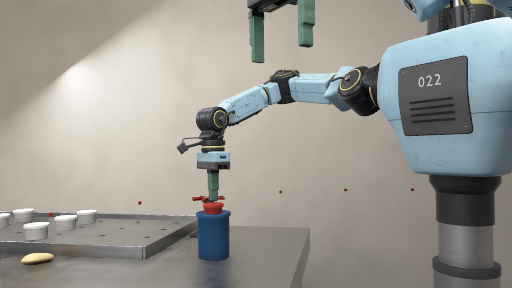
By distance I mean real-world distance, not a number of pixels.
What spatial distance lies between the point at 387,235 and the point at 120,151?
1.55 m

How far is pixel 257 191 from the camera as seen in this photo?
7.064ft

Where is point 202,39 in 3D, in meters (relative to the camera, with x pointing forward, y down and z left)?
(2.223, -0.585, 0.299)

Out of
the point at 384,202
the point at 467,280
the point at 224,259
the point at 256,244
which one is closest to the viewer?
the point at 467,280

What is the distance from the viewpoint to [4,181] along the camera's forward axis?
2.47 meters

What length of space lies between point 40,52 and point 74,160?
70.0 centimetres

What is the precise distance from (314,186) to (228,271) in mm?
1211

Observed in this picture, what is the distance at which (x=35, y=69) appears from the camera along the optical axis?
2435 mm

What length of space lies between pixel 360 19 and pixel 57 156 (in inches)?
75.33

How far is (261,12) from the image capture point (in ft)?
2.18

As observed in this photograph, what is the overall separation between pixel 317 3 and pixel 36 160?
6.222 feet

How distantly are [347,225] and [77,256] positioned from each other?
4.491 feet

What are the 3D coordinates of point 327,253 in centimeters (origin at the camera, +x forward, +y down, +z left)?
(207.6, 57.2, -37.4)

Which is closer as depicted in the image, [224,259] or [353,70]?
[353,70]

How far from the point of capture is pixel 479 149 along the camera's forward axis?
2.267ft

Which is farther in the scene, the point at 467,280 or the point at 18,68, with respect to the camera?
the point at 18,68

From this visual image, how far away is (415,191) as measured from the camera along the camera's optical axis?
199.3 centimetres

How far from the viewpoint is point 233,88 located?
218.5 cm

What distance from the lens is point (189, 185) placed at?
223.0cm

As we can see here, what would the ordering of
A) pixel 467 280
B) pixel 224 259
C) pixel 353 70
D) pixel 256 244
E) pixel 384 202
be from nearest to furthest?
pixel 467 280 → pixel 353 70 → pixel 224 259 → pixel 256 244 → pixel 384 202

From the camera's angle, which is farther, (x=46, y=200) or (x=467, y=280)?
(x=46, y=200)

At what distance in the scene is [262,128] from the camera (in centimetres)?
215.1

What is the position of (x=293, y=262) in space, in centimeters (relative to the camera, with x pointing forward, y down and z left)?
(101.1, 30.2, -9.5)
